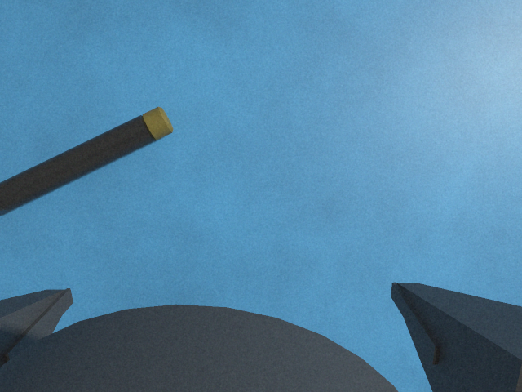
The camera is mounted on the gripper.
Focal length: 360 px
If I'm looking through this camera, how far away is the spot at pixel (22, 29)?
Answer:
6 in
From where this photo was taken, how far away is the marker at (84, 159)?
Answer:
6 in
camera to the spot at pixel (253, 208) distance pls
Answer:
7 in
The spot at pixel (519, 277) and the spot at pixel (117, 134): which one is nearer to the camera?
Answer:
The spot at pixel (117, 134)
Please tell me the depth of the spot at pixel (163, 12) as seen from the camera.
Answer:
6 in
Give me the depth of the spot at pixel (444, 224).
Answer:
7 in
